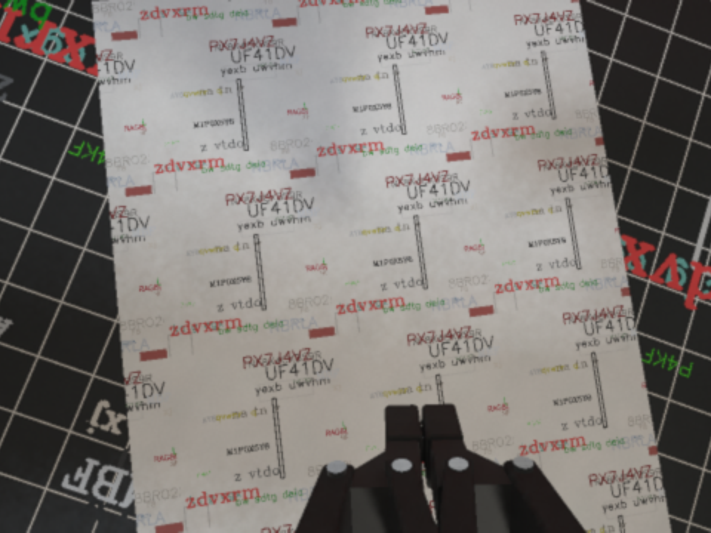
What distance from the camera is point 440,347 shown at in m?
0.212

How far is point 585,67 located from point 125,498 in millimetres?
261

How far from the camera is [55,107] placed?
0.220 metres

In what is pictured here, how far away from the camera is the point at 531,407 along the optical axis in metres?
0.211

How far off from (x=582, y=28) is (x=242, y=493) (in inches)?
9.63

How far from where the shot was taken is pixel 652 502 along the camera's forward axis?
0.208 meters

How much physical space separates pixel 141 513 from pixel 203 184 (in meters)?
0.130

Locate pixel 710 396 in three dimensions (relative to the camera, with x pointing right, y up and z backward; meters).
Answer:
(0.150, -0.055, -0.213)

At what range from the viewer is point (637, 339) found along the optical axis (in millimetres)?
214

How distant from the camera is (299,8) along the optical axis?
0.226 meters

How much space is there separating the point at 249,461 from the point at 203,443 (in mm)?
19

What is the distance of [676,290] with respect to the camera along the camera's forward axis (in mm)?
217

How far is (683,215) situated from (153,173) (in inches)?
8.92

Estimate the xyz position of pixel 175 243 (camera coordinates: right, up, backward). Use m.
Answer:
(-0.073, 0.009, -0.215)

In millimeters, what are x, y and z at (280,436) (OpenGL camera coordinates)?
(-29, -67, -208)

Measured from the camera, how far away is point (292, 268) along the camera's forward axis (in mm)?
215

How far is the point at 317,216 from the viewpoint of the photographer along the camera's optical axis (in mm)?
217

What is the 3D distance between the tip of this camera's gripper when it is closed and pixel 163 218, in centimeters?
13.4

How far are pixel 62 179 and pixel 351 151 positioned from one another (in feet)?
0.384
